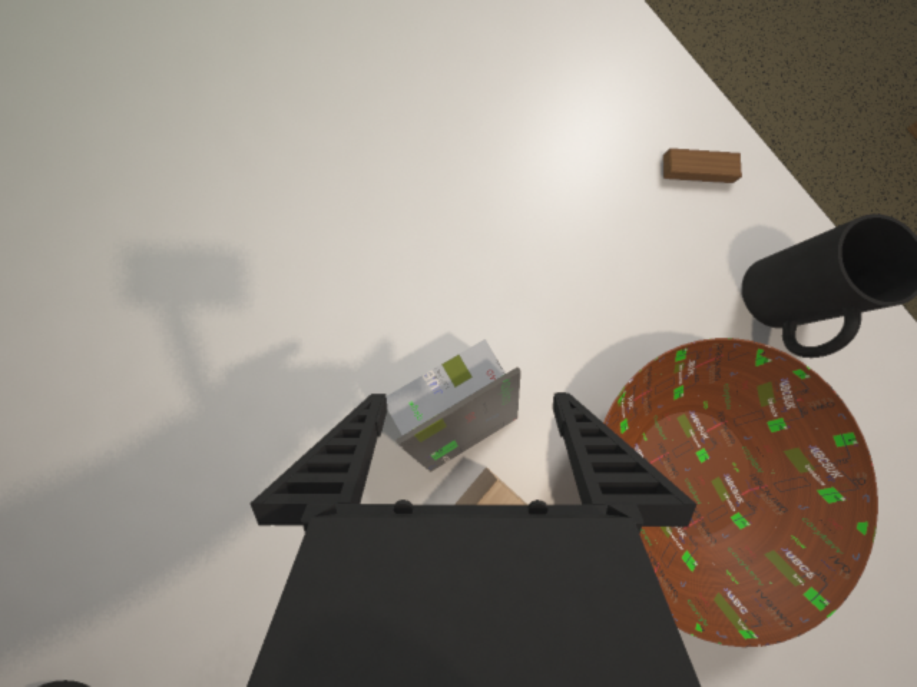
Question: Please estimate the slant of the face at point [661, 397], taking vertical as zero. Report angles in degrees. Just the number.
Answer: 49

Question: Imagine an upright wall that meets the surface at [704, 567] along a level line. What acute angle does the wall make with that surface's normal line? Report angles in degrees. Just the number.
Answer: 40

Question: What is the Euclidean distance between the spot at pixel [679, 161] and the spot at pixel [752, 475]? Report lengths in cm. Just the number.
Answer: 30.3

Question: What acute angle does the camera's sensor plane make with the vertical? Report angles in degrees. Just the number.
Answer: 81

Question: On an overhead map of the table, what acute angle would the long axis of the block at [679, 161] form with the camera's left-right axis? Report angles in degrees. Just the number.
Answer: 2

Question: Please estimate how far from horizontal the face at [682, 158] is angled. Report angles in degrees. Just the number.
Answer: 0

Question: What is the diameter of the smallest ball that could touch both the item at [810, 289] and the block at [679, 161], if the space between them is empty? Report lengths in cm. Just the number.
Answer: 8.2

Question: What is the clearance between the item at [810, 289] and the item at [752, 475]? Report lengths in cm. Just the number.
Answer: 1.6

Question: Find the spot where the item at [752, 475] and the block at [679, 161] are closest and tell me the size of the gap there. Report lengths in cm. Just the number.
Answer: 17.7

